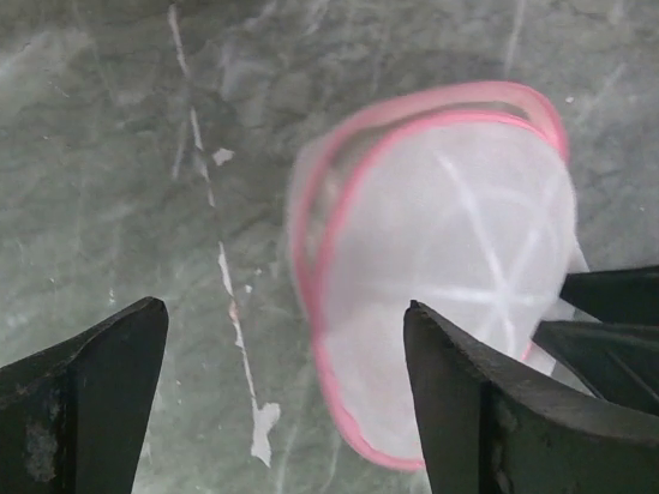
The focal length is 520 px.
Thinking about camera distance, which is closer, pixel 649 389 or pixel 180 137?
pixel 180 137

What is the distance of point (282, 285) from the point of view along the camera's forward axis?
0.796 feet

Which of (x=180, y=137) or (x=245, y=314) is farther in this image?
(x=245, y=314)

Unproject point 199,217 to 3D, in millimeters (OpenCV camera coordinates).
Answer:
(-56, -13, 221)

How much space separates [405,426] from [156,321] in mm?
118

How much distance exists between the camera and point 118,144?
0.664 feet

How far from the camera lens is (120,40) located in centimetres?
19.7

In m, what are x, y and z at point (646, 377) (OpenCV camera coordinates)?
(0.142, 0.058, 0.237)

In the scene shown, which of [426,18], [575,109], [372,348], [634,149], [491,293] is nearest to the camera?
[372,348]

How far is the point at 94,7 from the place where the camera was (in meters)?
0.191

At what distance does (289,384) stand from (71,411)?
0.172 m

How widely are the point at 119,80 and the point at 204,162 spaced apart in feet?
0.150

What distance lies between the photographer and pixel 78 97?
0.194 metres

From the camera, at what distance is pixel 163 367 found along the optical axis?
0.225 meters

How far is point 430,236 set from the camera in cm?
21.5

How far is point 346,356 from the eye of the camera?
206 millimetres

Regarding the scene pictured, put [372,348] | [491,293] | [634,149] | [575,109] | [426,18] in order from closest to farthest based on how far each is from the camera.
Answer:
[372,348] < [491,293] < [426,18] < [575,109] < [634,149]

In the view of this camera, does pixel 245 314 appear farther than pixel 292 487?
No

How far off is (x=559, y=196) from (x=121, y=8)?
0.205 metres

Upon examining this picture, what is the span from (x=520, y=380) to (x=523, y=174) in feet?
0.533

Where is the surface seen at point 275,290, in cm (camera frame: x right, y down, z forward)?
(-2.5, 2.0, 24.1)

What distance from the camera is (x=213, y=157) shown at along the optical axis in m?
0.219

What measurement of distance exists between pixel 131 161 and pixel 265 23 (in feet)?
0.268
